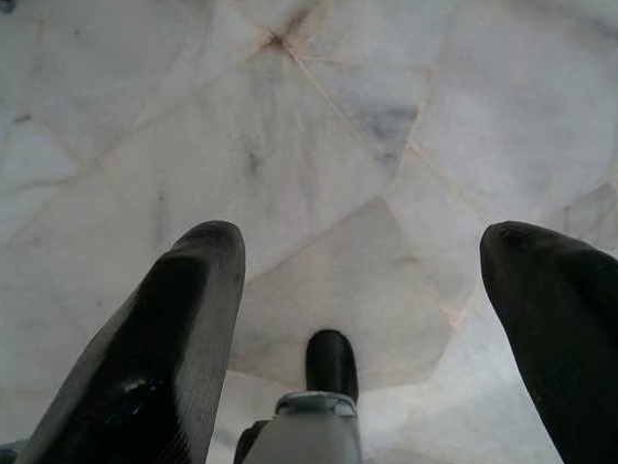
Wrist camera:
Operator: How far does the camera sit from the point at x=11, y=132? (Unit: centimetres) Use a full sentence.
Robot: The range from the camera to the point at x=11, y=132 is 75.4 centimetres.
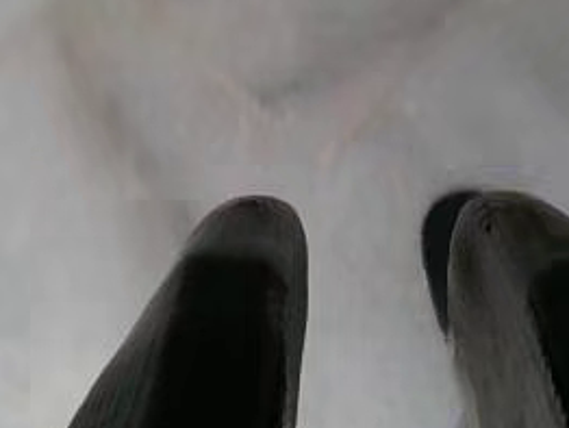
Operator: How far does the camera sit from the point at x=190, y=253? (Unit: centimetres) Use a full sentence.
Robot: The range from the camera to the point at x=190, y=253 is 8.7 centimetres.
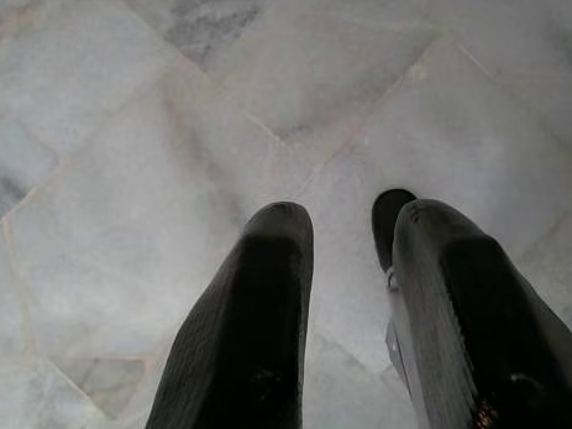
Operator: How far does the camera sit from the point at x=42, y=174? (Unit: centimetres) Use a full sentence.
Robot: The range from the camera to the point at x=42, y=174 is 72.1 centimetres.
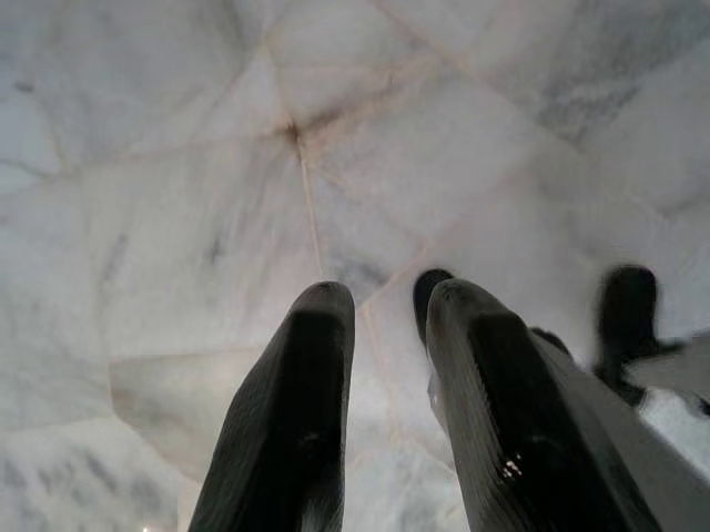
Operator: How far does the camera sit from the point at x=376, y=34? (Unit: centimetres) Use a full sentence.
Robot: The range from the camera to the point at x=376, y=34 is 63.9 centimetres.
